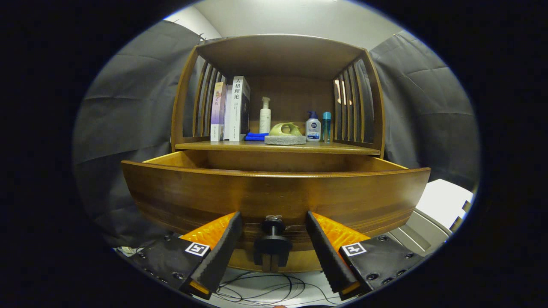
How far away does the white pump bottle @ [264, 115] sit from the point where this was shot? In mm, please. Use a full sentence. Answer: The white pump bottle @ [264, 115] has a depth from the camera of 505 millimeters.
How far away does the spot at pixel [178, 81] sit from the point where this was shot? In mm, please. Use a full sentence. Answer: The spot at pixel [178, 81] has a depth from the camera of 665 millimeters.
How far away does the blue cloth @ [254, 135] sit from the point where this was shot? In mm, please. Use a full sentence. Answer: The blue cloth @ [254, 135] has a depth from the camera of 462 millimeters.
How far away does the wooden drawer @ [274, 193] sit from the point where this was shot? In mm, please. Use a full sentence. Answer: The wooden drawer @ [274, 193] has a depth from the camera of 136 millimeters.
